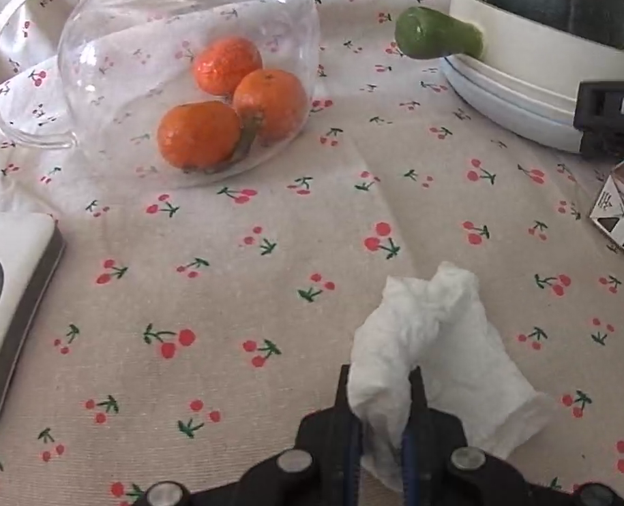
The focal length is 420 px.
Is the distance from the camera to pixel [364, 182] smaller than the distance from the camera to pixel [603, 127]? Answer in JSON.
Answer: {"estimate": false}
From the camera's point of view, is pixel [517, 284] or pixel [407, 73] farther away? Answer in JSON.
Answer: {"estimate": "pixel [407, 73]"}
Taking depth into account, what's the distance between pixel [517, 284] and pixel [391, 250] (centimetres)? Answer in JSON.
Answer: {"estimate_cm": 5.3}
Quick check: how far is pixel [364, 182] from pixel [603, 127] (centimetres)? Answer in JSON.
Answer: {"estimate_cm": 10.5}
